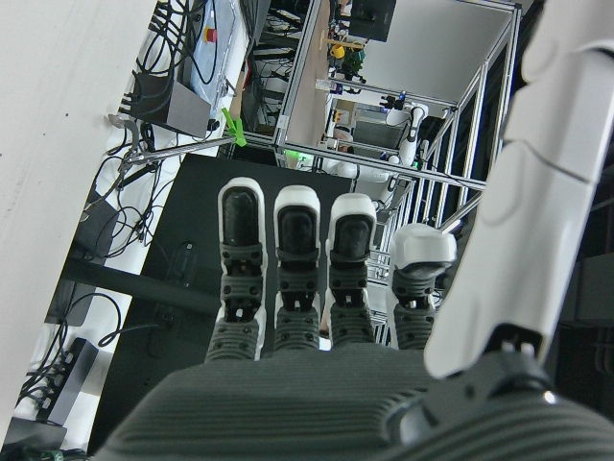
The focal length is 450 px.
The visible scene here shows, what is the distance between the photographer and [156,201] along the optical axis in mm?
982

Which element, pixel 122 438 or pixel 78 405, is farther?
pixel 78 405

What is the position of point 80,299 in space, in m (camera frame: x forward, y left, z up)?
(0.743, 0.381, -0.109)

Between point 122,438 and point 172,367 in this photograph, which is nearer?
point 122,438

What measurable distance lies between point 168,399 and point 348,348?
52 mm

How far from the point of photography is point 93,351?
819 mm

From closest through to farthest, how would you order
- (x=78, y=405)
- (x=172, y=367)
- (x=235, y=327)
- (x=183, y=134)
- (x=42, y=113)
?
(x=235, y=327), (x=42, y=113), (x=172, y=367), (x=78, y=405), (x=183, y=134)

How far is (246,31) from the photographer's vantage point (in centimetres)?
134.7

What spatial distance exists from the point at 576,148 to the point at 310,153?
7.634 feet

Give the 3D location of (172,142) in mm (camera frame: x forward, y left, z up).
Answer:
(1005, 307, 206)

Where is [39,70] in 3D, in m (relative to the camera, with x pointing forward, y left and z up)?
(0.460, 0.279, 0.169)

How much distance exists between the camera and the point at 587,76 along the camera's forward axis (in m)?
0.10

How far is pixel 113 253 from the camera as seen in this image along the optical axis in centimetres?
82.4

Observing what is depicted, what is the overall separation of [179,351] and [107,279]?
0.529 ft

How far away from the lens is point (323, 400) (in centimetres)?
9.9

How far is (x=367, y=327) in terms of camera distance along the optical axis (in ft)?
0.64

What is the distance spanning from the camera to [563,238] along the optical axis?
0.10 m

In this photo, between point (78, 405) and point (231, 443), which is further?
point (78, 405)

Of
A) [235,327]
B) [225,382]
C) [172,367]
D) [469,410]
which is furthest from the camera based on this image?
[172,367]

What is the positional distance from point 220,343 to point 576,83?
0.14m

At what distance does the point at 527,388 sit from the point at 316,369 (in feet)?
0.16

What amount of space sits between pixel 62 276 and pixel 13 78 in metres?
0.31

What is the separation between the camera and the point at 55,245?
1.785 ft
